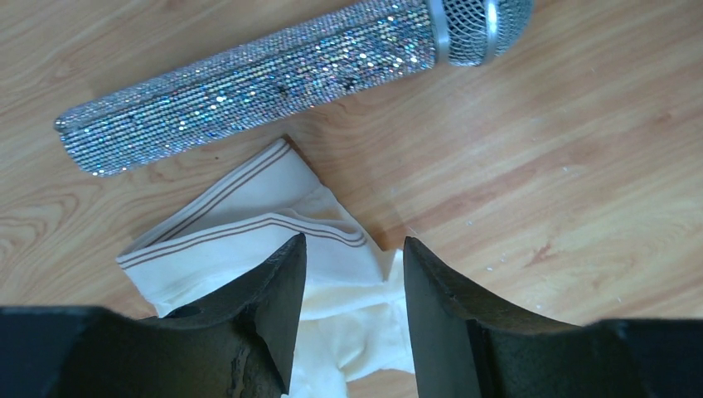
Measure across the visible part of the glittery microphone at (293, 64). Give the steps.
Physical size ≈ 3.6 cm
Edge pixels: (283, 30), (306, 108)
Size in pixels = √((306 − 283)² + (108 − 30)²) = 81 px
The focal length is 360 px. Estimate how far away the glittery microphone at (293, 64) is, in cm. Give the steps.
Distance from the camera = focal length × physical size / size in pixels = 360 × 3.6 / 81 = 16.0 cm
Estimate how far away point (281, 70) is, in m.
0.161
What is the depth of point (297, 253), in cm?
12.6
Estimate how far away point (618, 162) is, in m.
0.228
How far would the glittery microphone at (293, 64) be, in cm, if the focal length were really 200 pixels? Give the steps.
Distance from the camera = focal length × physical size / size in pixels = 200 × 3.6 / 81 = 8.9 cm
